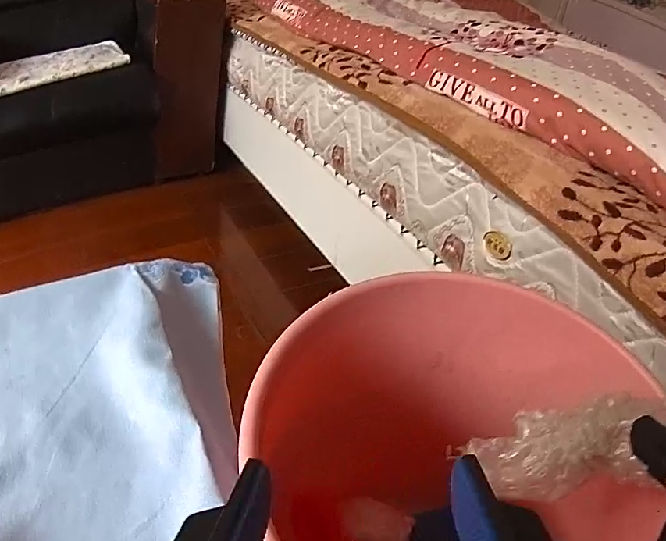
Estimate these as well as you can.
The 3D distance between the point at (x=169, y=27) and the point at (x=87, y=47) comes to 37.9 cm.
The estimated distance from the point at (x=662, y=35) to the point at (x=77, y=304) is 301.4 cm.
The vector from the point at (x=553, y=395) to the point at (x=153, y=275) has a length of 25.4 cm.
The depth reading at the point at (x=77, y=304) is 24.5 cm.
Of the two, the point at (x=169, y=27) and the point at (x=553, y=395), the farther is the point at (x=169, y=27).
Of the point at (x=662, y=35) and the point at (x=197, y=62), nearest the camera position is the point at (x=197, y=62).
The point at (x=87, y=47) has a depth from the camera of 122.5 cm.
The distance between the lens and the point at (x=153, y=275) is 26.6 cm.
